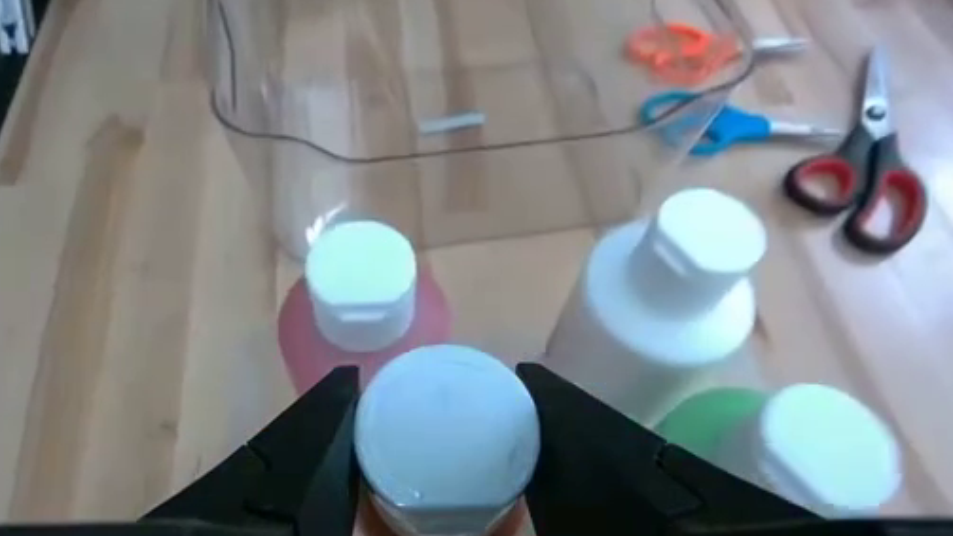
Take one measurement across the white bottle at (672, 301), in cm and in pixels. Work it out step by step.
Physical size ≈ 4.7 cm
Edge pixels: (591, 256), (743, 342)
Apparent size = √((743 - 591)² + (342 - 256)²) = 175 px
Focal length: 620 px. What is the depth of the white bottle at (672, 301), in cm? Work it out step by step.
Depth = focal length × physical size / apparent size = 620 × 4.7 / 175 = 16.7 cm
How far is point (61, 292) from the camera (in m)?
0.342
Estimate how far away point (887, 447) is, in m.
0.126
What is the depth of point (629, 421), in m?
0.083
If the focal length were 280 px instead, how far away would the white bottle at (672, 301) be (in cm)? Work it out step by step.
Depth = focal length × physical size / apparent size = 280 × 4.7 / 175 = 7.5 cm
